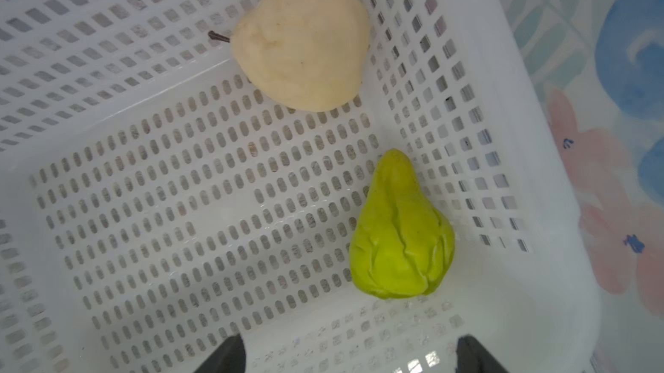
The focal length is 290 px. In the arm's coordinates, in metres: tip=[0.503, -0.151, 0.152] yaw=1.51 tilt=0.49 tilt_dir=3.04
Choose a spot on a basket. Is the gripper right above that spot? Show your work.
Basket: at (409, 368)
Going straight down, the gripper lands at: (353, 279)
Error right in the picture ≈ 0.031 m
Error up in the picture ≈ -0.040 m
Picture right, in the arm's axes = (cos(yaw), sin(yaw)) = (cos(1.51), sin(1.51)) = (0.061, 0.998)
Picture up, in the arm's axes = (-sin(yaw), cos(yaw)) = (-0.998, 0.061)
Move = error right × picture right + error up × picture up = 0.031 × (0.061, 0.998) + (-0.040) × (-0.998, 0.061) = (0.042, 0.028) m
Target = tip + move = (0.503, -0.151) + (0.042, 0.028) = (0.545, -0.123) m
Distance to move = √(0.042² + 0.028²) = 0.050 m
Lined up (within 0.02 m)? 0.050 ≥ 0.02, so no
